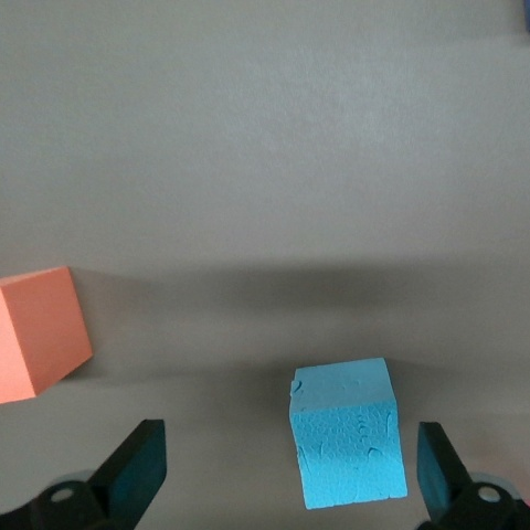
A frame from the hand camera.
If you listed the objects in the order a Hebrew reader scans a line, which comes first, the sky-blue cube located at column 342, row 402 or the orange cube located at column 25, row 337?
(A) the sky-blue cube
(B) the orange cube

A

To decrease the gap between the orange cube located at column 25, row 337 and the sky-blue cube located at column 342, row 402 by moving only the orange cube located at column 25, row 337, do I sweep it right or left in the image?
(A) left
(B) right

B

